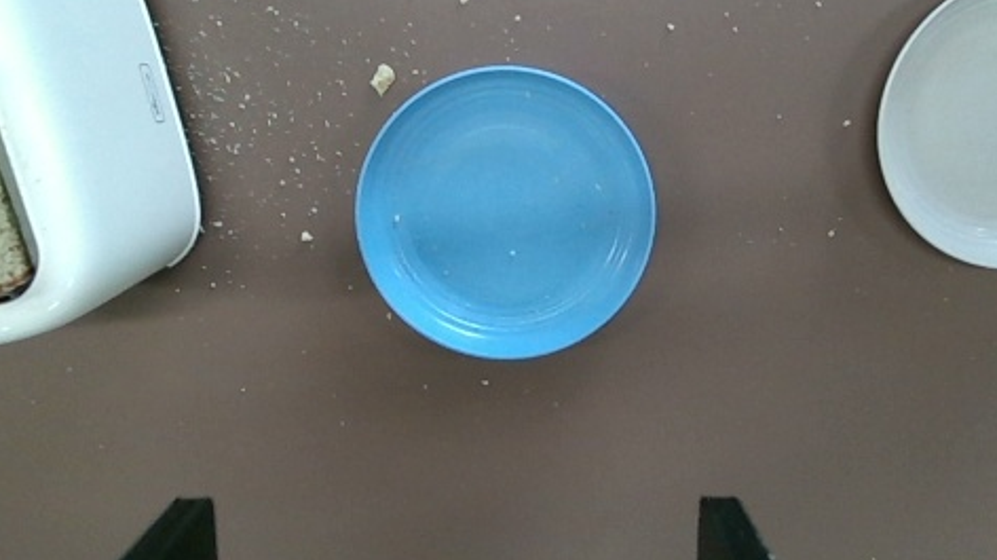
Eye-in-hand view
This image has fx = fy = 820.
Query: Tell me the along-axis distance from the gripper's tips to the white toaster at (64, 94). I need it in centimeters. Tell me briefly.
Result: 25.8 centimetres.
Query: Tell me the along-axis distance from the gripper's tips to the blue plate at (505, 210). I need it in centimeters. Tell me briefly.
Result: 39.7 centimetres.
Query: What's the vertical misalignment between the gripper heading and the white toaster at (64, 94), seen in the wrist cam, in centimeters? Tell me briefly.
Result: Target offset 9.7 centimetres up.
Query: Give the two-axis move, ignoring depth, that centers the gripper on the blue plate at (505, 210). I need it in centimeters. Tell me briefly.
Result: Correction is 0.5 centimetres right and 2.4 centimetres up.
Query: On which side, left or right, of the fingers is the white toaster at (64, 94)? Tell me briefly.
Result: Left, that's it.
